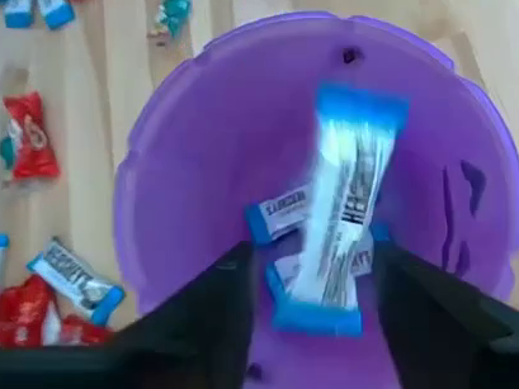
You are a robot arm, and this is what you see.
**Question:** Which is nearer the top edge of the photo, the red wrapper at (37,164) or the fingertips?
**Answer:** The red wrapper at (37,164) is closer to the top edge than the fingertips.

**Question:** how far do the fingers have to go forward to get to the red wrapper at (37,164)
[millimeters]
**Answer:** Roughly 254 mm.

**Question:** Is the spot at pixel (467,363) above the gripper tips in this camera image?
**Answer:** No.

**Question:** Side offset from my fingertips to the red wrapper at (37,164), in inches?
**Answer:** Best guess: 9.1 in left.

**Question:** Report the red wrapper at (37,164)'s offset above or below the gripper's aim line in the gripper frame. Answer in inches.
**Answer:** The gripper should go 2.0 in down.

